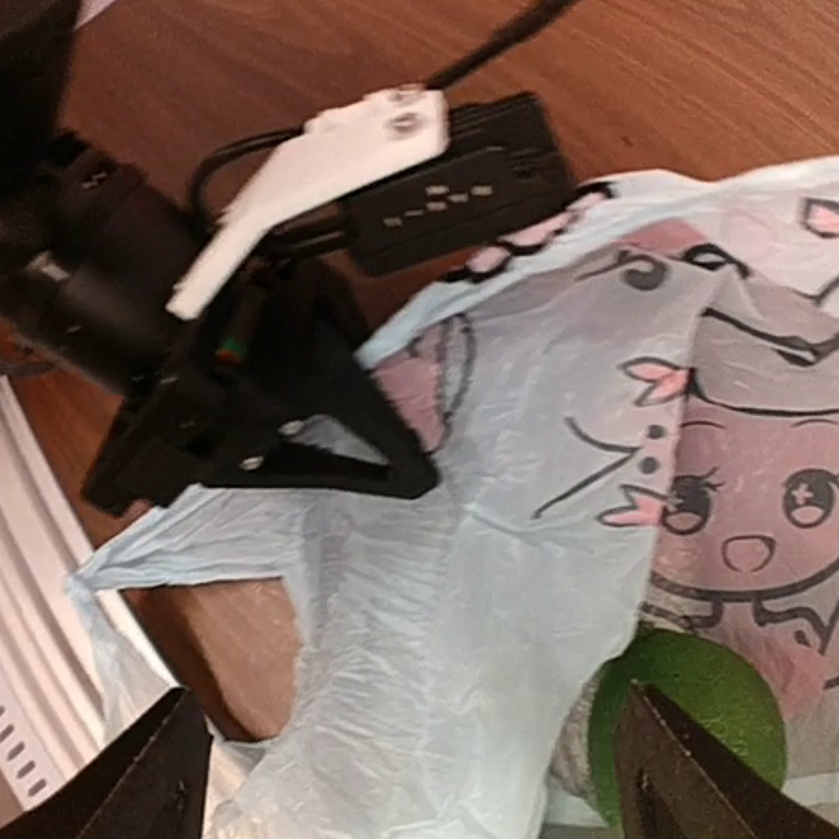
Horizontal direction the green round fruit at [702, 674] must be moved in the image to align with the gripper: left.
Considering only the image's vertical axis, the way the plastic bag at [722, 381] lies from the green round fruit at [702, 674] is up.
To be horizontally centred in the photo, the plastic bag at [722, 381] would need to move left.
